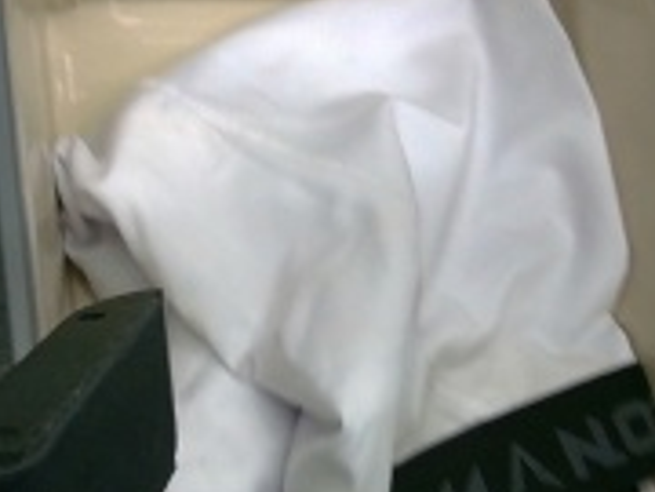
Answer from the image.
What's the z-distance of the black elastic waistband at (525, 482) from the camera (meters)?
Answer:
0.238m
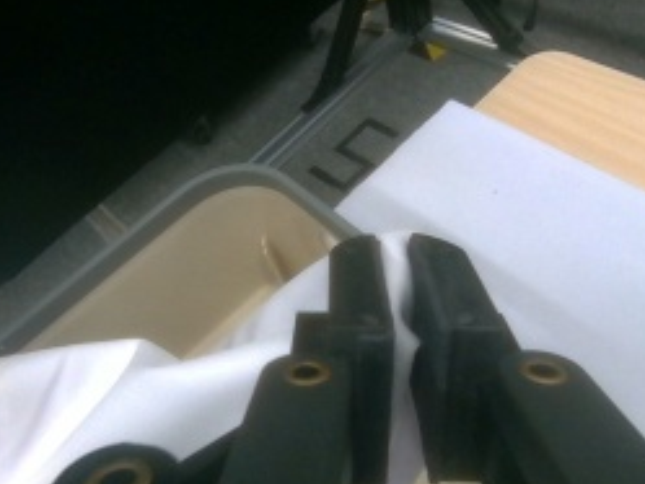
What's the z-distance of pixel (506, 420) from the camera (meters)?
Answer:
0.065m
